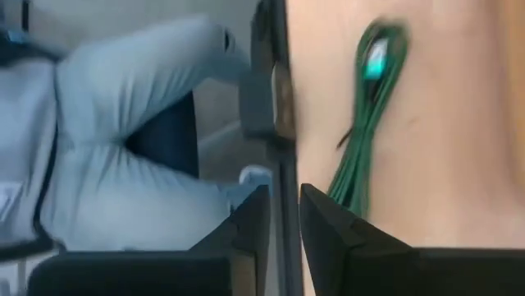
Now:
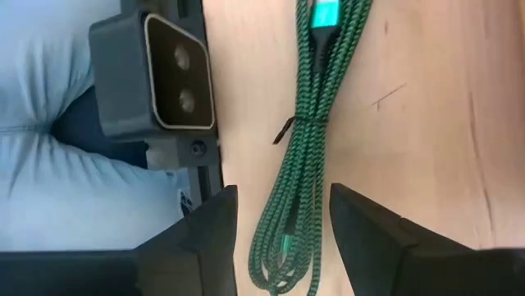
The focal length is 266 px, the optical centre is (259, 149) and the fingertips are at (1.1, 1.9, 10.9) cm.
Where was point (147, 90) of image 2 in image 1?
[271, 113]
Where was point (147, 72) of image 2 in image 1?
[271, 104]
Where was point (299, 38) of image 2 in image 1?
[356, 82]
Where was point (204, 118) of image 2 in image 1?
[292, 128]
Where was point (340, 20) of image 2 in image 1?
[383, 74]
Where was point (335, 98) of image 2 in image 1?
[379, 120]
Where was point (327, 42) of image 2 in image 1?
[374, 86]
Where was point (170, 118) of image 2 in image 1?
[280, 130]
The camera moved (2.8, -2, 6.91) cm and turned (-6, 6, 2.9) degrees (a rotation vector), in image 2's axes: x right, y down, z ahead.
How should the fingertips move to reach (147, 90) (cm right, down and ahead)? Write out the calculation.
Match in image 1: (271, 113)
Lens distortion: small
Without the rotation = (271, 113) rotated by (6, -6, -2.9) degrees = (240, 84)
Shift in x = 240 - 147 = 93 px
Pixels from centre = 240 - 259 = -19 px
Depth = (focal length × move right - pixels from centre × move ahead) / shift = (266 × 2.8 - (-19) × 6.91) / 93 = (744.8 - (-131.29)) / 93 = 876.09 / 93 = 9.4 cm
Right of the camera = (x - centre x) × depth / focal length = (147 - 259) × 9.4 / 266 = -4.0 cm
Down from the camera = (y - centre y) × depth / focal length = (90 - 149) × 9.4 / 266 = -2.1 cm
From the fingertips = (right, down, depth) - fingertips = (-4.0, -2.1, 9.4) - (1.1, 1.9, 10.9) = (-5.1, -4.0, -1.5) cm
Between the fingers? no
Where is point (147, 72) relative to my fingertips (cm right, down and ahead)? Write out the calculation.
Match in image 1: (271, 104)
Lens distortion: small
Without the rotation = (271, 104) rotated by (6, -6, -2.9) degrees = (240, 75)
Shift in x = 240 - 147 = 93 px
Pixels from centre = 240 - 259 = -19 px
Depth = (focal length × move right - pixels from centre × move ahead) / shift = (266 × 2.8 - (-19) × 6.91) / 93 = (744.8 - (-131.29)) / 93 = 876.09 / 93 = 9.4 cm
Right of the camera = (x - centre x) × depth / focal length = (147 - 259) × 9.4 / 266 = -4.0 cm
Down from the camera = (y - centre y) × depth / focal length = (72 - 149) × 9.4 / 266 = -2.7 cm
From the fingertips = (right, down, depth) - fingertips = (-4.0, -2.7, 9.4) - (1.1, 1.9, 10.9) = (-5.1, -4.6, -1.5) cm
Between the fingers? no
